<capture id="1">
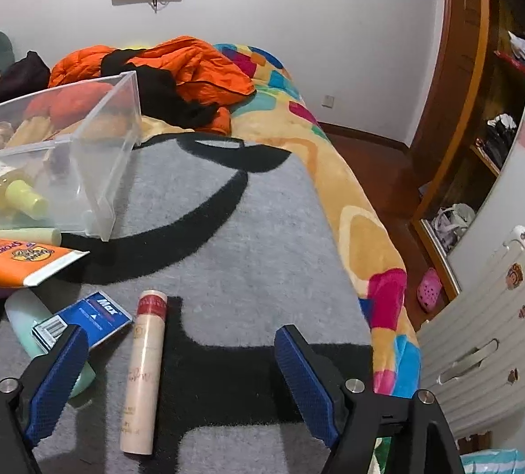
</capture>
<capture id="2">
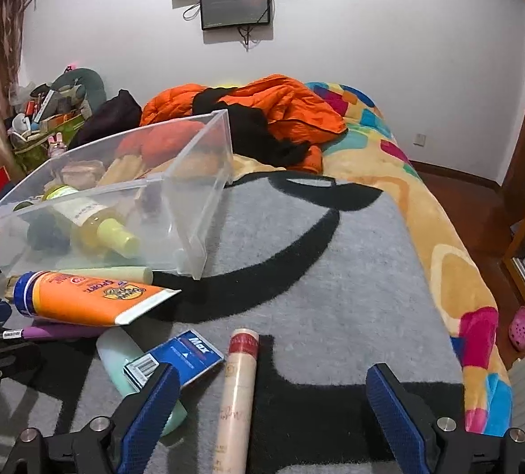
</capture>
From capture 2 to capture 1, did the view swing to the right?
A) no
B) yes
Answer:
B
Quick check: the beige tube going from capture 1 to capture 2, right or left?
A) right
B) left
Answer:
A
